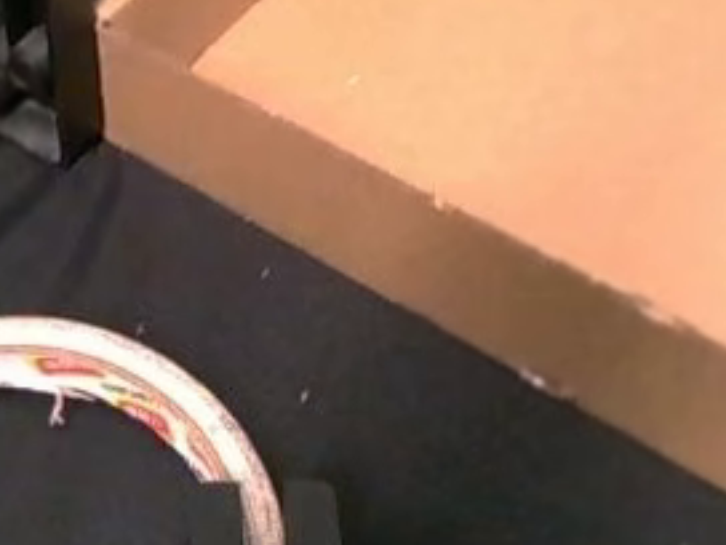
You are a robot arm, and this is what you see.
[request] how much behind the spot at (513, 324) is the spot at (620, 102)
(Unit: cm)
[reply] 6.2 cm
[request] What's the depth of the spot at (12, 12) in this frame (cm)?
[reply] 21.3 cm
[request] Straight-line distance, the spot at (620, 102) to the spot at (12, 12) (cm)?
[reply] 15.3 cm
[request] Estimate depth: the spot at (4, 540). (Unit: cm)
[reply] 18.9 cm
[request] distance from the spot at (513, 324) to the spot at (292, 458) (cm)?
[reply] 5.1 cm
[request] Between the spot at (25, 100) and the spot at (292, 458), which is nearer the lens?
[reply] The spot at (292, 458)
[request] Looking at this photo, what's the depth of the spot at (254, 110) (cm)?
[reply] 20.8 cm
